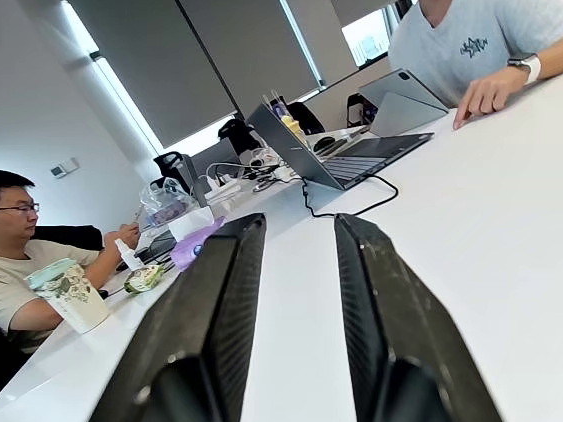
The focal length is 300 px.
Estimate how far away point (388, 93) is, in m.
0.850
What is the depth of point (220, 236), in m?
0.076
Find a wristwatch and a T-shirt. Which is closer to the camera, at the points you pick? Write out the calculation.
Wristwatch: pixel (530, 61), depth ≈ 62.9 cm
T-shirt: pixel (503, 14), depth ≈ 73.7 cm
Compare the depths: 62.9 < 73.7
Closer: wristwatch
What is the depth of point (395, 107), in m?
0.858
